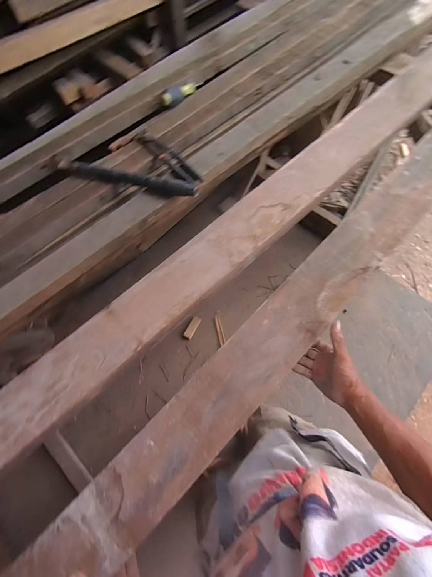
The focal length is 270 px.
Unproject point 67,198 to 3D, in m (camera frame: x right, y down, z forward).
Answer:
(-0.341, -0.205, 0.617)

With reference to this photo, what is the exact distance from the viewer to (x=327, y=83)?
2.216 ft

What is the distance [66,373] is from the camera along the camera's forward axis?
490 mm

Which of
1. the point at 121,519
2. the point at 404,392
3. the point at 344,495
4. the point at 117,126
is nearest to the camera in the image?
the point at 344,495

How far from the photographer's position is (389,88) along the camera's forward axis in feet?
2.24

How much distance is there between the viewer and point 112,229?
1.868ft

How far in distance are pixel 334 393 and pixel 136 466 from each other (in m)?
0.36

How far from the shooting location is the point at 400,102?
655 millimetres

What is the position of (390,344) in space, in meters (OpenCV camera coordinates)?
(0.843, 0.270, 1.298)

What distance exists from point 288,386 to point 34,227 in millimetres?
1136

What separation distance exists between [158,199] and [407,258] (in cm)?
144.3

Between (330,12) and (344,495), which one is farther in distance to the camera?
(330,12)

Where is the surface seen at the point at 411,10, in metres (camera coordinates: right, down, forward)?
(0.551, -0.781, 0.758)

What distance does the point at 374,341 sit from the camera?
51.17 inches

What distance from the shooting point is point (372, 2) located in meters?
0.77

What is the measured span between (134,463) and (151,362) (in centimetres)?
81.0

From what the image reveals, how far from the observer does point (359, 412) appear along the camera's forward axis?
1.469 feet

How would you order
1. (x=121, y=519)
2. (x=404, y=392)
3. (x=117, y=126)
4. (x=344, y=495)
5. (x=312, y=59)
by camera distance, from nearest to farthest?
(x=344, y=495), (x=121, y=519), (x=117, y=126), (x=312, y=59), (x=404, y=392)

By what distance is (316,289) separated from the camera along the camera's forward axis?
534 millimetres

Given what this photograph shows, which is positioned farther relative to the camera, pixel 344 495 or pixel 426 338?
pixel 426 338

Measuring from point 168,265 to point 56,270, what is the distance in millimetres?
223

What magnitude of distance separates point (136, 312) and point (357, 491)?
0.43 meters
